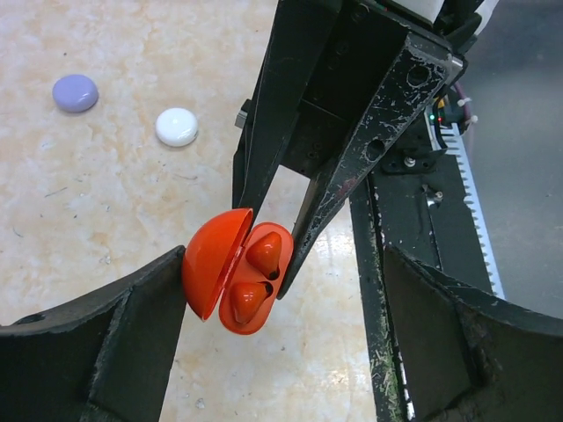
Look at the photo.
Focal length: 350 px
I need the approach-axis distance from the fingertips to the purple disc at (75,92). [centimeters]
28.6 centimeters.
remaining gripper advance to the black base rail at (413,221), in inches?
6.6 inches.
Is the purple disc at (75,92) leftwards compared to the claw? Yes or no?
Yes.
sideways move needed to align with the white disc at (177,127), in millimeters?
130 millimeters left.
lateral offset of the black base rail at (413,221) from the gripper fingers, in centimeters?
14.6 centimeters right.
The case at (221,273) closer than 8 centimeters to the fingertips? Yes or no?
Yes.
